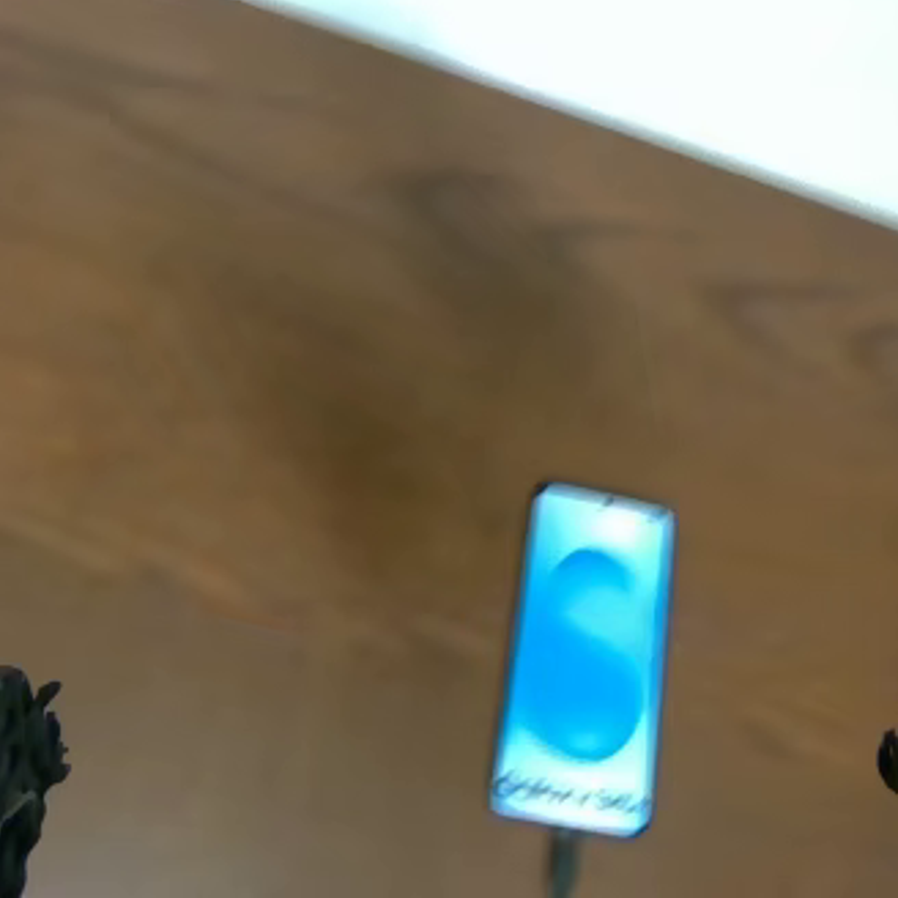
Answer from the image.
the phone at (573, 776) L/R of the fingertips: right
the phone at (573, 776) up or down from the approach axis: down
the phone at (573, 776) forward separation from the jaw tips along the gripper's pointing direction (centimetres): 22
